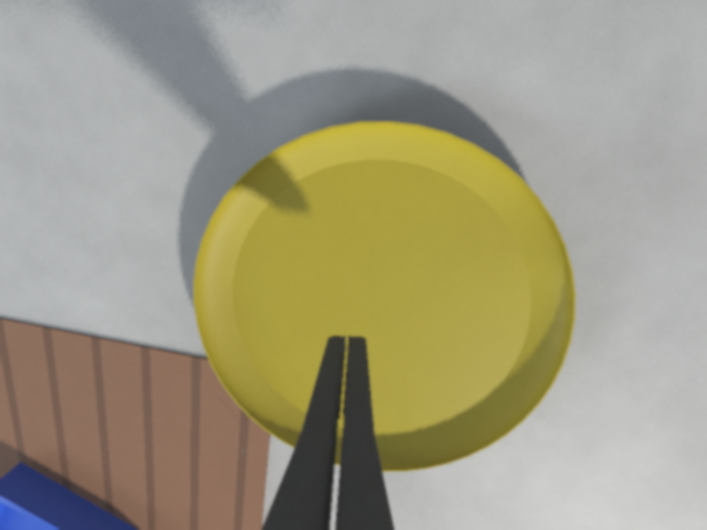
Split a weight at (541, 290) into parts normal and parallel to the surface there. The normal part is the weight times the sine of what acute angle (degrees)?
66
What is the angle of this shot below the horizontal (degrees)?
71
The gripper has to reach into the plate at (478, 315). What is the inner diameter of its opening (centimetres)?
18.6
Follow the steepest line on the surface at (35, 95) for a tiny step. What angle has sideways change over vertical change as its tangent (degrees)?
90
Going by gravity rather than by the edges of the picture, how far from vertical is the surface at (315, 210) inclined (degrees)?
90
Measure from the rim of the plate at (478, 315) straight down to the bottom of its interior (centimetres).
1.2
